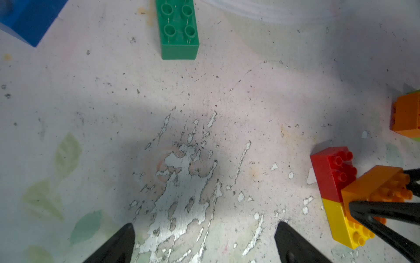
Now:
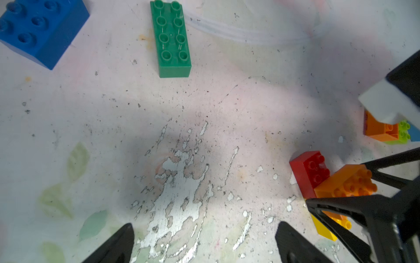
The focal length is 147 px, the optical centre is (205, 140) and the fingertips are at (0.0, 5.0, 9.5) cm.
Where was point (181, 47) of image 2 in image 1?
[187, 21]
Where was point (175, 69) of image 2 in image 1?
[180, 48]
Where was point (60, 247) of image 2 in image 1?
[49, 252]
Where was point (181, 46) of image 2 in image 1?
[187, 20]
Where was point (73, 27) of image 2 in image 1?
out of view
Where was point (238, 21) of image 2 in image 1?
out of view
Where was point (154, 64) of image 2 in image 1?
[155, 43]
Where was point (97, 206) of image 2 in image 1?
[90, 206]
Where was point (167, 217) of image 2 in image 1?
[170, 219]
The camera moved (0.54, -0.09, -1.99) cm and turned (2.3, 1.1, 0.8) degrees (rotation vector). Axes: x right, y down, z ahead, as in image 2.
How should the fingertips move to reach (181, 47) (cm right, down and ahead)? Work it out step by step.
Match in image 1: (187, 21)
Lens distortion: small
Corrected for the turn = (187, 21) rotated by (-2.3, -1.1, -0.8) degrees = (183, 30)
Parallax in y = 30 - 47 = -17 px
Pixels from centre = 30 - 140 = -110 px
Depth = (focal length × move down - pixels from centre × move ahead) / parallax = (147 × (-0.09) - (-110) × (-1.99)) / (-17) = (-13.23 - 218.9) / (-17) = -232.13 / (-17) = 13.7 cm
Right of the camera ≈ -2.2 cm
Down from the camera ≈ -8.1 cm
Offset = (right, down, depth) - fingertips = (-2.2, -8.1, 13.7) - (0.0, 5.0, 9.5) = (-2.2, -13.1, 4.2) cm
Between the fingers? no
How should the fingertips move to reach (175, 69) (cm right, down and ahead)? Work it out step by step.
Match in image 1: (180, 48)
Lens distortion: small
Corrected for the turn = (180, 48) rotated by (-2.3, -1.1, -0.8) degrees = (176, 56)
Parallax in y = 56 - 69 = -13 px
Pixels from centre = 56 - 140 = -84 px
Depth = (focal length × move down - pixels from centre × move ahead) / parallax = (147 × (-0.09) - (-84) × (-1.99)) / (-13) = (-13.23 - 167.16) / (-13) = -180.39 / (-13) = 13.9 cm
Right of the camera ≈ -2.8 cm
Down from the camera ≈ -6.2 cm
Offset = (right, down, depth) - fingertips = (-2.8, -6.2, 13.9) - (0.0, 5.0, 9.5) = (-2.8, -11.2, 4.4) cm
Between the fingers? no
